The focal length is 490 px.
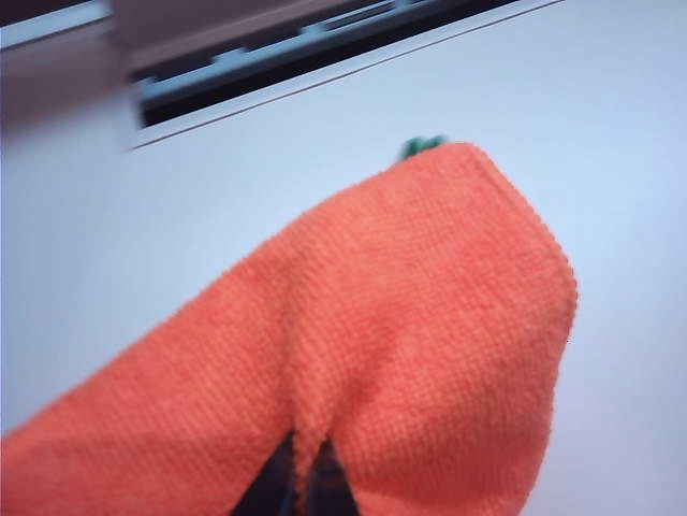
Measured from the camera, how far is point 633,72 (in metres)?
0.33

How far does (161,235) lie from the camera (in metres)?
0.28

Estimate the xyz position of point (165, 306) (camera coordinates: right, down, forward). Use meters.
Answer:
(-0.098, 0.025, 0.256)

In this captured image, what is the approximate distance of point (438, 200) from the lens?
0.425ft

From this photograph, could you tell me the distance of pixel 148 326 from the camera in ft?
0.82

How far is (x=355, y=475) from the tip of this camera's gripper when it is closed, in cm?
1.4

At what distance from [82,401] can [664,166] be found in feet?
1.01

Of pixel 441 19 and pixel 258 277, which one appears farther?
pixel 441 19

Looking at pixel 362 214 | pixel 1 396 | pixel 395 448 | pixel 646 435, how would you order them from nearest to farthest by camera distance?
pixel 395 448 < pixel 362 214 < pixel 646 435 < pixel 1 396

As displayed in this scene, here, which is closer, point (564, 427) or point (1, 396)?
point (564, 427)

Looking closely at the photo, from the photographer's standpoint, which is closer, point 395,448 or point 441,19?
point 395,448

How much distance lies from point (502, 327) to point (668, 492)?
149mm

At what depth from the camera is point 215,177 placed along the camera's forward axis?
11.85 inches

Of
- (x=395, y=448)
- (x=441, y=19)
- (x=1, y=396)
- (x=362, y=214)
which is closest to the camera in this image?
(x=395, y=448)

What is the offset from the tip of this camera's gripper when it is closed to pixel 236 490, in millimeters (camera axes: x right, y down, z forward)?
(-16, 11, 10)

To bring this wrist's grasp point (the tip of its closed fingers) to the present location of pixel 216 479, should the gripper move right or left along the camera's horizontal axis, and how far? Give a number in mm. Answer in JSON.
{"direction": "left", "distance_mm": 20}

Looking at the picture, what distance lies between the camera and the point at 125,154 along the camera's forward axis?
1.038ft

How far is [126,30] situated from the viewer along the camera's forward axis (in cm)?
35.8

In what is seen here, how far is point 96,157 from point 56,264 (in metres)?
0.08

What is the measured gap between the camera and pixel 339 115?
32.3cm

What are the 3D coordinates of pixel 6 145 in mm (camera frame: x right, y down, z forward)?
(-232, -76, 328)

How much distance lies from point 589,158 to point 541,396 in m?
0.22

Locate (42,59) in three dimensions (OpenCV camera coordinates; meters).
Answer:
(-0.239, -0.154, 0.375)

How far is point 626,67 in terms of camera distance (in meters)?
0.33

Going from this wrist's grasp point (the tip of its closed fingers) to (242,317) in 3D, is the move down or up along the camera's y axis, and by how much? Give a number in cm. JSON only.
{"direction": "up", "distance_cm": 2.4}

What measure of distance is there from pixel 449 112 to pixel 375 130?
0.164ft

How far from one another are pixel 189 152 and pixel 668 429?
11.73 inches
